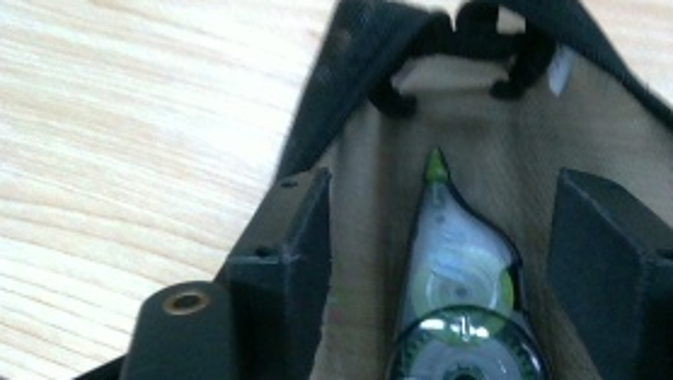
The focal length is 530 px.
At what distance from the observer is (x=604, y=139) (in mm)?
180

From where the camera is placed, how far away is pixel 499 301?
0.489 ft

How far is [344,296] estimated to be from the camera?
0.590ft

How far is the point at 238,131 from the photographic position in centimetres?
21.6

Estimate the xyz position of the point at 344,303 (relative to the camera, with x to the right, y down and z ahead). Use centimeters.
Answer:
(0.3, 3.9, 17.9)

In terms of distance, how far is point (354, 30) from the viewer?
14.0cm

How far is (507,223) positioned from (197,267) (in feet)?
0.367

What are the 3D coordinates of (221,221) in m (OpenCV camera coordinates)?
(-0.042, 0.012, 0.202)

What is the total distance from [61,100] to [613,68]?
225mm

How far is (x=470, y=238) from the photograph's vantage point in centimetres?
16.3

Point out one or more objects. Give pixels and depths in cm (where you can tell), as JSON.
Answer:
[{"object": "clear green-tipped correction-tape dispenser", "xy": [463, 344]}, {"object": "black pouch", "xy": [625, 127], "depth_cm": 18.0}]

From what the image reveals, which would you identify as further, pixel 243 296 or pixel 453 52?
pixel 453 52

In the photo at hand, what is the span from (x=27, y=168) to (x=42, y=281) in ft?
0.173

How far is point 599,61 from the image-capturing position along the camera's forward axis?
4.53 inches

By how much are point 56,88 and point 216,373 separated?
0.230 m

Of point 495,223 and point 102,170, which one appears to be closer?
point 495,223

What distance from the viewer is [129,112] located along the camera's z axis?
23.3 centimetres

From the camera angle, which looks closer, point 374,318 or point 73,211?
point 374,318
